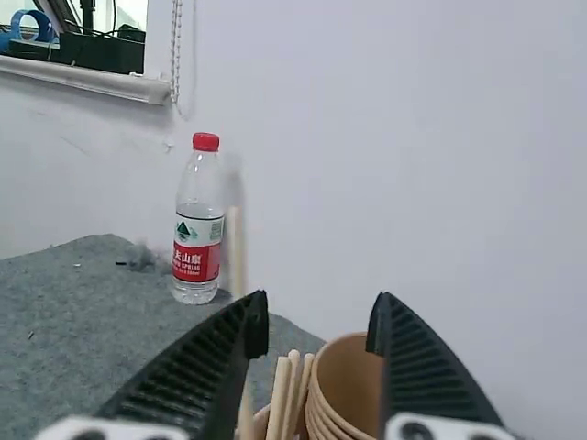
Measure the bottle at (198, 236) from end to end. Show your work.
Physical size ~ 23.3 cm
Edges: (193, 304), (206, 133)
Apparent size = sqrt((206 - 193)**2 + (304 - 133)**2) = 171 px
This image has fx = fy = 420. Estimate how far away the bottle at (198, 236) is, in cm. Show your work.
Distance = focal length * physical size / apparent size = 420 * 23.3 / 171 = 57.2 cm
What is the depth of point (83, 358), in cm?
44.7
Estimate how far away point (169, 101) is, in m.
0.640
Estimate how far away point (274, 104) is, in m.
0.541
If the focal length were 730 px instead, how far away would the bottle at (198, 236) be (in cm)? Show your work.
Distance = focal length * physical size / apparent size = 730 * 23.3 / 171 = 99.5 cm
